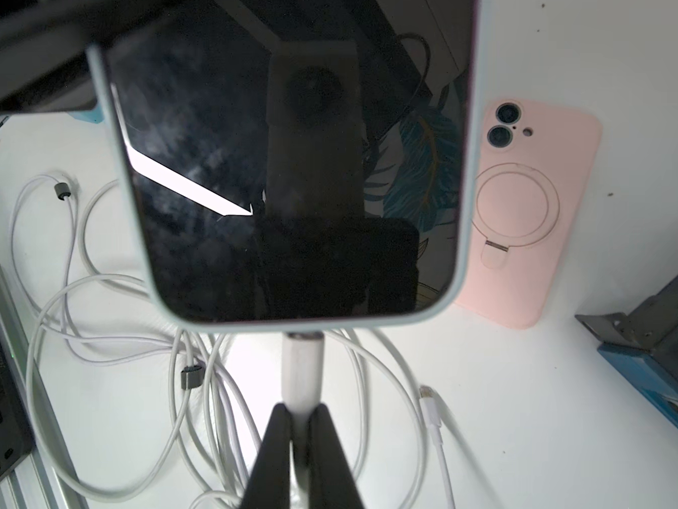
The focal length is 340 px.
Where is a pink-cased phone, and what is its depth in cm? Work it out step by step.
Location: (540, 141)
Endpoints: (483, 315), (549, 104)
Apparent span = √((549 - 483)² + (315 - 104)²) = 221 px
True span ≈ 15.3 cm
Distance from the camera = focal length × true span / apparent span = 340 × 15.3 / 221 = 23.5 cm
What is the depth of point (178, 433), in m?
0.277
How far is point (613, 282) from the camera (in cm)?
22.5
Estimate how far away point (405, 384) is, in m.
0.246
